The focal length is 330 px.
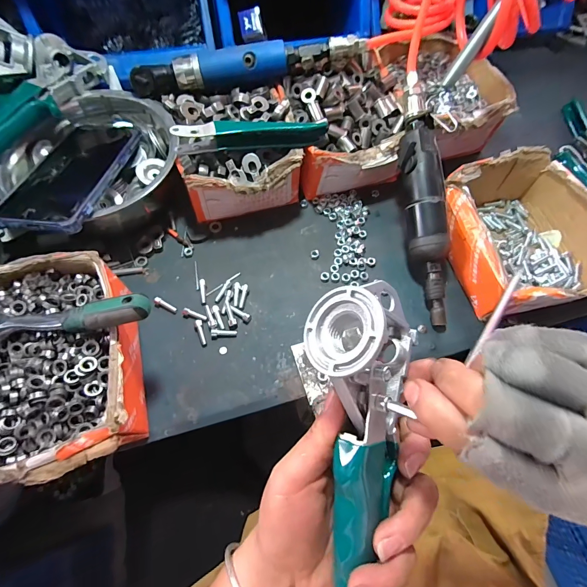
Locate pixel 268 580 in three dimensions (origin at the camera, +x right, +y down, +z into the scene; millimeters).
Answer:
(-15, 169, 197)

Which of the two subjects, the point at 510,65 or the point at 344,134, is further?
the point at 510,65

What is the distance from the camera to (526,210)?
0.417m

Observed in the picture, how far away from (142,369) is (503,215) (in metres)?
0.453

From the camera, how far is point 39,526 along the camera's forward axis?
598mm

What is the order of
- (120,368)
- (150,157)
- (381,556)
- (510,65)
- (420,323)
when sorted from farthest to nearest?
(510,65) > (150,157) > (420,323) > (120,368) > (381,556)

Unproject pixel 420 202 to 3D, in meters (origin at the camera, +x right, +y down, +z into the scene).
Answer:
(0.134, -0.096, 0.350)

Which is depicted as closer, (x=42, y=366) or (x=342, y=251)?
(x=42, y=366)

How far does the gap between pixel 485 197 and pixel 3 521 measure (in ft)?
3.101

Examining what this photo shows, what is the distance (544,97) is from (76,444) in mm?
864

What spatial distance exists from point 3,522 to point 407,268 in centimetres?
81.2

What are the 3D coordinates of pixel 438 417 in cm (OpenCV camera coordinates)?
(6.6, 5.6, 15.2)

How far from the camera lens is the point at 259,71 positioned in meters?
0.378

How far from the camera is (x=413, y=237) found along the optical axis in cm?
35.6

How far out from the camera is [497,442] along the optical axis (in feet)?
0.445

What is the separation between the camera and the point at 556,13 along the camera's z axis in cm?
56.1

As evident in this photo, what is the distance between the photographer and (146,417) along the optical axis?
0.303 metres

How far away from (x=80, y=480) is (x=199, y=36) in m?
0.795

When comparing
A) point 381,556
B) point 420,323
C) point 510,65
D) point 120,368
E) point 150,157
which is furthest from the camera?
point 510,65

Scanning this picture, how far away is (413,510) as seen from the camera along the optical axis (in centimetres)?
18.0

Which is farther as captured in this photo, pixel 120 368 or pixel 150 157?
pixel 150 157

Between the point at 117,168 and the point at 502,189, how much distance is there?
44.5 centimetres

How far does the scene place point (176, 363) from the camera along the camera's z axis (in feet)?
1.087
